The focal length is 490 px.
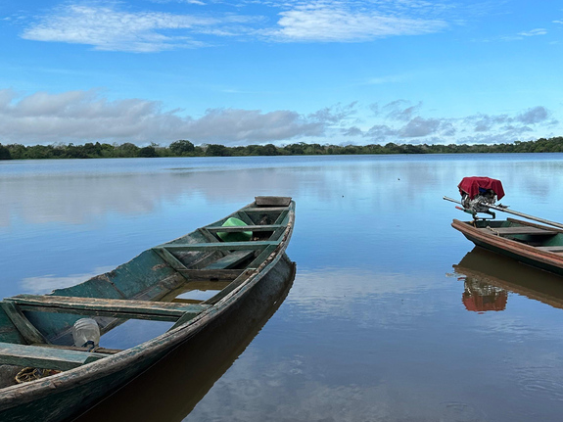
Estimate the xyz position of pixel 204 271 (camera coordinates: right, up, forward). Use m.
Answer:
(-1.36, -1.06, 8.47)

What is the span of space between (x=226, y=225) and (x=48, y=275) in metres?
3.90

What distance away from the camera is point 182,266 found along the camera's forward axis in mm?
8428

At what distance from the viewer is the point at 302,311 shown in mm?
7428

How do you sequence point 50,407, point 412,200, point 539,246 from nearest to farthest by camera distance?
1. point 50,407
2. point 539,246
3. point 412,200

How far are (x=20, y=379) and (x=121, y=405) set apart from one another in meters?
0.97

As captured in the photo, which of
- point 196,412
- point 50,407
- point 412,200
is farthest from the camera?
point 412,200

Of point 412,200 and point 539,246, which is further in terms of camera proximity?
point 412,200

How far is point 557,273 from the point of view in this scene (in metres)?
9.02

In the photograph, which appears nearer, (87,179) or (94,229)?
(94,229)

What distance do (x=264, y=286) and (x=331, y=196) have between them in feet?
54.4

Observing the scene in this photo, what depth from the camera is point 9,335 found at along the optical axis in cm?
500

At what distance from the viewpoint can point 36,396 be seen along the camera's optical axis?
10.5 ft

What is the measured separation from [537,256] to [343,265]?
3.53m

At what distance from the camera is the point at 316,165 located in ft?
227

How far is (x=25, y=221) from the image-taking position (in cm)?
1619

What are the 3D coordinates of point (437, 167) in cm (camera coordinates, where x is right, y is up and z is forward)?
(1703, 469, 5474)

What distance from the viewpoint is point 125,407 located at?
4.65m

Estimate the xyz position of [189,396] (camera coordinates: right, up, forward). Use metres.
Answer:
(-0.96, -1.93, 5.00)

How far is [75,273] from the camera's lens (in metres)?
9.73

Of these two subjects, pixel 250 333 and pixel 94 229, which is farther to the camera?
pixel 94 229

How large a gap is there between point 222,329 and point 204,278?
222 centimetres

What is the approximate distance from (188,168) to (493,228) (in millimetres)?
54959
